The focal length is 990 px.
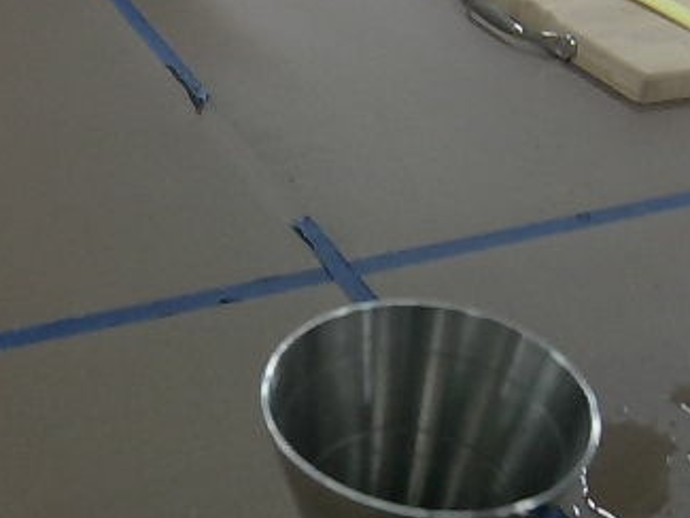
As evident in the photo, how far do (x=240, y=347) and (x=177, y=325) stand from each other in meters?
0.025

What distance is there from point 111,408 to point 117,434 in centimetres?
1.2

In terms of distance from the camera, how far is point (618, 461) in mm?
299

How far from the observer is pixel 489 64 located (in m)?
0.555

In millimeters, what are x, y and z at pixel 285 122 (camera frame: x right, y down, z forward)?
(-28, -65, 477)

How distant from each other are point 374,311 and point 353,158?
30.2cm

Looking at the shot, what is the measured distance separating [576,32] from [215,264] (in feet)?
0.934

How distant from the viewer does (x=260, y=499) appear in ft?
0.899

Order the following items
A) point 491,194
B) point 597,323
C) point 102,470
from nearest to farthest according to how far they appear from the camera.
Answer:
point 102,470
point 597,323
point 491,194

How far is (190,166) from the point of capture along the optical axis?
434mm

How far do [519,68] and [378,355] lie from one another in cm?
42.1

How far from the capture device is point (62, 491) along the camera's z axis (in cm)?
27.1

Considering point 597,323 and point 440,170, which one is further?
point 440,170

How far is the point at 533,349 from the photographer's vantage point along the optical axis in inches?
5.95

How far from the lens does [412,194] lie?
1.407 ft

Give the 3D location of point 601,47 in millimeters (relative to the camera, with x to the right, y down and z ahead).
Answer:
(136, -111, 543)

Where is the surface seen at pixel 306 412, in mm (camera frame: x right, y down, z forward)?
(-6, 24, 152)

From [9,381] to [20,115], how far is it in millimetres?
192

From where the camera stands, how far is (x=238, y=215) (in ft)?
1.323

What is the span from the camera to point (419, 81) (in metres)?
0.529

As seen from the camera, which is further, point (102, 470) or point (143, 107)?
point (143, 107)

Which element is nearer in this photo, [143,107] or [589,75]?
[143,107]

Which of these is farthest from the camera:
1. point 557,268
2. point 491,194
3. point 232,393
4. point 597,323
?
point 491,194
